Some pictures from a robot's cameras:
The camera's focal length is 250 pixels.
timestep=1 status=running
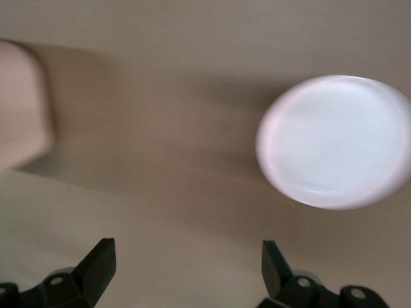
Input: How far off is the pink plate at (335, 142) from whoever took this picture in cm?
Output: 34.5
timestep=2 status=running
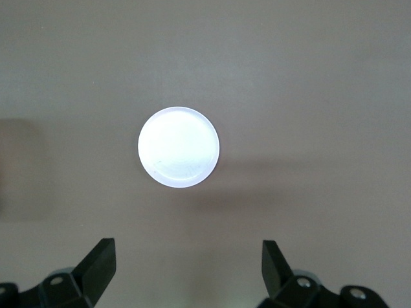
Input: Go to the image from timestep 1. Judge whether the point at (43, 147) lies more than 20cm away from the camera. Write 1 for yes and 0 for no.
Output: 1
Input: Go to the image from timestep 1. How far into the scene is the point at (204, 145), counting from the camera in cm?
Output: 39.8
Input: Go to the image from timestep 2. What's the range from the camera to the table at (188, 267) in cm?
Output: 62.5
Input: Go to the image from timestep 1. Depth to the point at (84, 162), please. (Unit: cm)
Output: 46.9
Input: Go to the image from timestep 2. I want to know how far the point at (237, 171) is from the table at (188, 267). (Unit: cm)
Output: 27.3
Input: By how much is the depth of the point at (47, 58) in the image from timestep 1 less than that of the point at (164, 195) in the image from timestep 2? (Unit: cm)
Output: 19.5
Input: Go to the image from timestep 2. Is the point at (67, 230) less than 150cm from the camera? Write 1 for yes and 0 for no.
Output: 1
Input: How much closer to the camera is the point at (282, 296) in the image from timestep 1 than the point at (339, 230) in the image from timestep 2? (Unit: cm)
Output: 49.8
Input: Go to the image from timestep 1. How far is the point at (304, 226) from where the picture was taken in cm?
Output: 40.6
